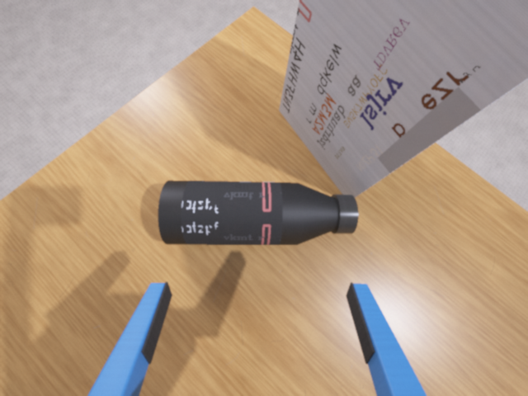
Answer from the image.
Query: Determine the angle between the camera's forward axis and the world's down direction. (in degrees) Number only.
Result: 16
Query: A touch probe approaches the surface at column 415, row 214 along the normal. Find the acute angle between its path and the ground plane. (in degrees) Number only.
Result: 90
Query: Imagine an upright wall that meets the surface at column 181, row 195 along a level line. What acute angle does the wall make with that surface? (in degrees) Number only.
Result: 75
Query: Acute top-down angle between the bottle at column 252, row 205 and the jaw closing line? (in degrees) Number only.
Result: 0
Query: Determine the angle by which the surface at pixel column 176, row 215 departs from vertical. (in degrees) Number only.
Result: 72
